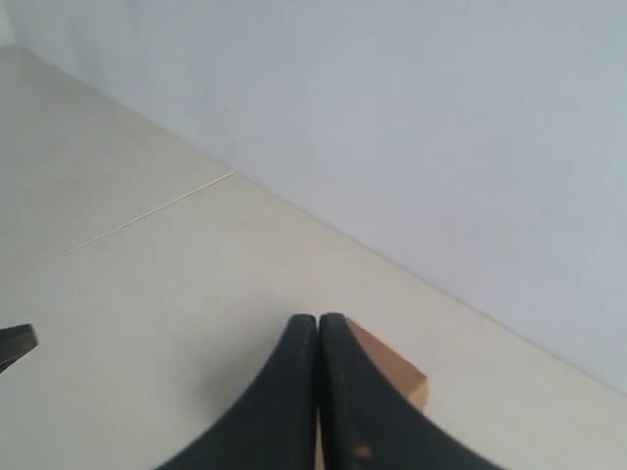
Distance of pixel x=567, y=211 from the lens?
60.4 cm.
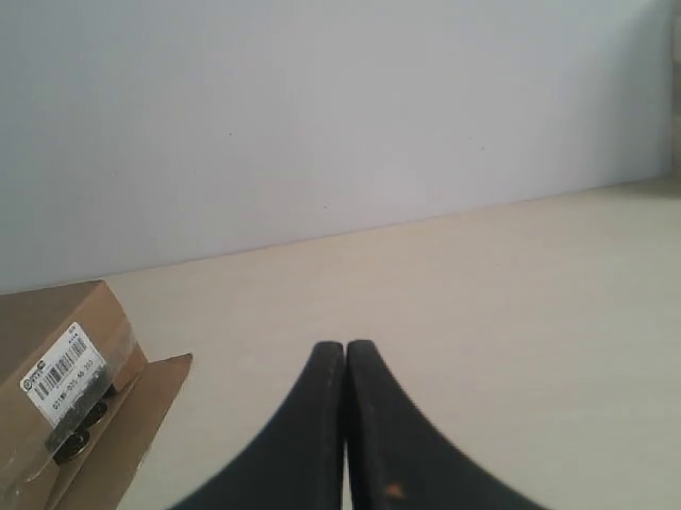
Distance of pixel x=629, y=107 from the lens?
66.1 cm.
